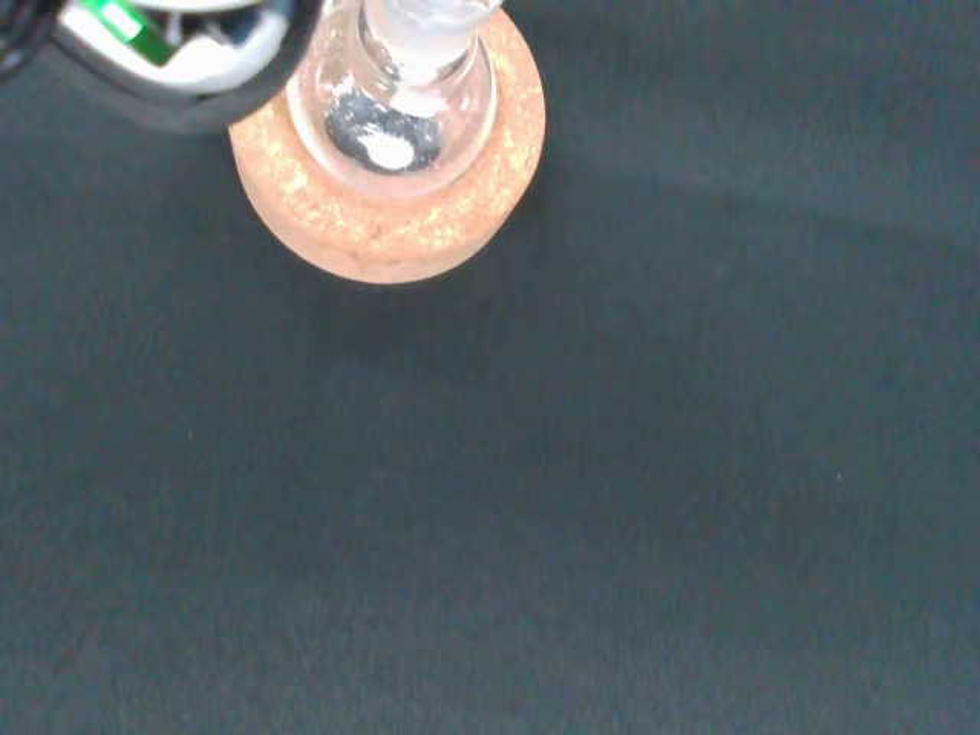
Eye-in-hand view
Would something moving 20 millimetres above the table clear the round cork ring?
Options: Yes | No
No
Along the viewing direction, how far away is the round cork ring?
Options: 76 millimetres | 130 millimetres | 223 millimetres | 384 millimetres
223 millimetres
